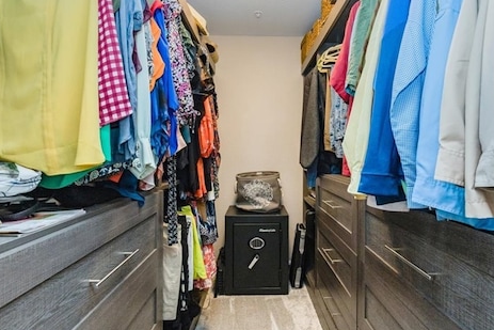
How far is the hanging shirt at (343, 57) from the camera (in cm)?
115.3
